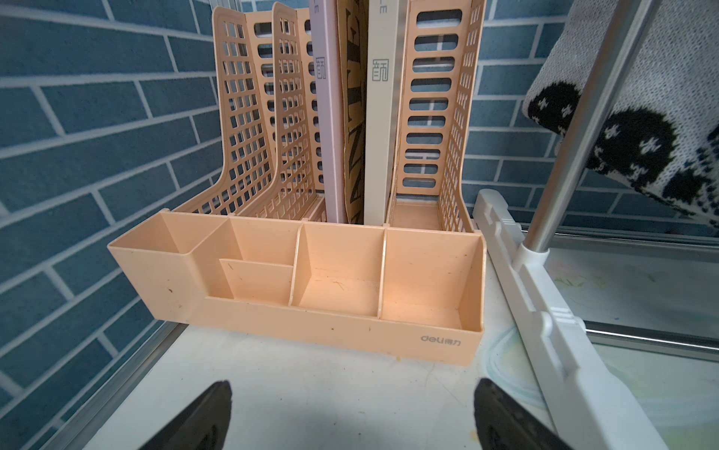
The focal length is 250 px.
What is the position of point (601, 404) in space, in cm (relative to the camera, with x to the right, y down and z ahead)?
(15.8, 10.2, 16.0)

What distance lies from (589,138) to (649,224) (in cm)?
34.6

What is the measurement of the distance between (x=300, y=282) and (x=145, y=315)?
21.9 cm

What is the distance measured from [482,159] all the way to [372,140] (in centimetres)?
28.2

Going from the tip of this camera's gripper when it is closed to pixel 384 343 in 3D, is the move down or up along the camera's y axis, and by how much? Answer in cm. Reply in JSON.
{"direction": "down", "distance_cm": 3.7}

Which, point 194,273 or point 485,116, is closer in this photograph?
point 194,273

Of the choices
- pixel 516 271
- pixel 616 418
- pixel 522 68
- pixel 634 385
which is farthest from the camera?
pixel 522 68

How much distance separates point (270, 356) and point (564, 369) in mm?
241

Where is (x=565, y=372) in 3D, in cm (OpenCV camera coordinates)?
(16.1, 9.9, 19.1)

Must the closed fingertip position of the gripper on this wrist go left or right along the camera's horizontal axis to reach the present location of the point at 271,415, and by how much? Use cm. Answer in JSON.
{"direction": "left", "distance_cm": 6.3}

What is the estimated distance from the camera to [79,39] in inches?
9.01

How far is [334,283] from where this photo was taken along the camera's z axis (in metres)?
0.269

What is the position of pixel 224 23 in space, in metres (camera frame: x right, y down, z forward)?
(-0.168, -0.255, 0.325)

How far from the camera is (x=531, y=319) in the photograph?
0.234 m

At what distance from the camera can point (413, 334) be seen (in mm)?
202

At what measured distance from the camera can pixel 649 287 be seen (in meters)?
0.290

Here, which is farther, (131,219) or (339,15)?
(131,219)

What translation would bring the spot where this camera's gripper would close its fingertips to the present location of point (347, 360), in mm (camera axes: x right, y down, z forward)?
(-6, 56, 131)

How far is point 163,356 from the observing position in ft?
0.782

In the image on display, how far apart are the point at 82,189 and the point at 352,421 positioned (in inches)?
12.43

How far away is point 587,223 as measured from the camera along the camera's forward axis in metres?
0.426

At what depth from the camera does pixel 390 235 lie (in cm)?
22.7

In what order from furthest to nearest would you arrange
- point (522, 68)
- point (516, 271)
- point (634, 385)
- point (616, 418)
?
point (522, 68), point (516, 271), point (634, 385), point (616, 418)

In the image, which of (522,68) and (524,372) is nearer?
(524,372)

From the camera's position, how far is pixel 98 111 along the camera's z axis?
248 mm

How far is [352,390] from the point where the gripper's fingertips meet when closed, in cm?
13.0

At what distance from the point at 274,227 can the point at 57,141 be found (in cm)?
19.8
